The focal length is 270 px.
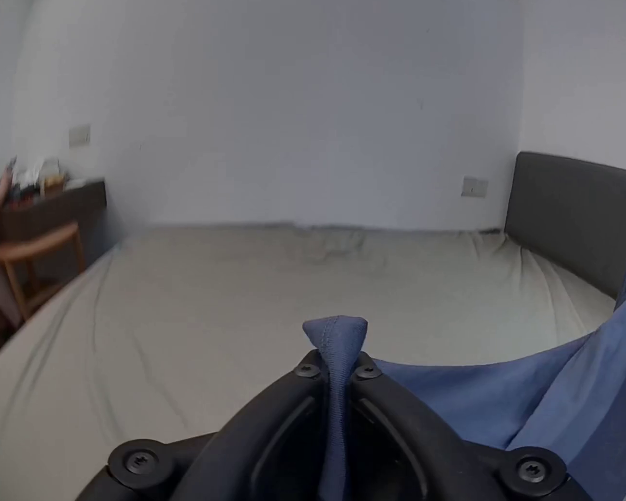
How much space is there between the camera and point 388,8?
93.6cm

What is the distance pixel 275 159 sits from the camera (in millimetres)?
1212

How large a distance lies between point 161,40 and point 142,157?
23.10 inches

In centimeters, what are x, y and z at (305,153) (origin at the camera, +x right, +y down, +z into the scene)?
(-3.8, -44.5, 120.8)

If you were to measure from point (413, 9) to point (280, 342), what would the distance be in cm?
152.7

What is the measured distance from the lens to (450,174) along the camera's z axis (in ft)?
4.179

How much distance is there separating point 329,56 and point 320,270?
37.23 inches

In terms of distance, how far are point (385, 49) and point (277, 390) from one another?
140.5 cm

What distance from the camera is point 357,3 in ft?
3.039

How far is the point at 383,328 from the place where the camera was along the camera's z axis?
25.35 inches

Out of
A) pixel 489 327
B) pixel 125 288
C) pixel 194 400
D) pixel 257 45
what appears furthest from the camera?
pixel 257 45

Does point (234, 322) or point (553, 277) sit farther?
point (553, 277)

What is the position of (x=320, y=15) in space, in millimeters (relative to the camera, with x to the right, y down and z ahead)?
(1, -1069, 949)

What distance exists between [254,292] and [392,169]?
0.889 metres

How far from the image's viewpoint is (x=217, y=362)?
0.519 metres

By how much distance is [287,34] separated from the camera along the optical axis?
98.3 cm

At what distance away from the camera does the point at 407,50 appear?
3.368 ft

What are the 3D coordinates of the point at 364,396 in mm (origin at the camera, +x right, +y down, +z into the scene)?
(15, 45, 76)

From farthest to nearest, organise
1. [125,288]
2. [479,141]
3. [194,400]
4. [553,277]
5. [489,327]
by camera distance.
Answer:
[479,141], [553,277], [125,288], [489,327], [194,400]

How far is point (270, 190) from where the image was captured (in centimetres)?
126.6

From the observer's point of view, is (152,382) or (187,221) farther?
(187,221)

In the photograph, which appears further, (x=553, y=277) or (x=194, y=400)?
(x=553, y=277)

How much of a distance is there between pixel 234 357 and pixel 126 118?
127.7 cm
